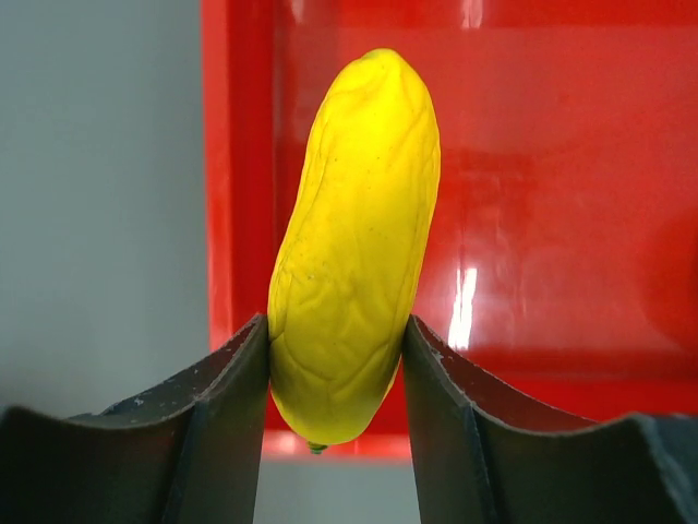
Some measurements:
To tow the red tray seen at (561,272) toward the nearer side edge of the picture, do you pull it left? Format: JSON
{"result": "no"}

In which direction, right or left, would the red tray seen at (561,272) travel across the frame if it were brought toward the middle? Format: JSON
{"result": "left"}

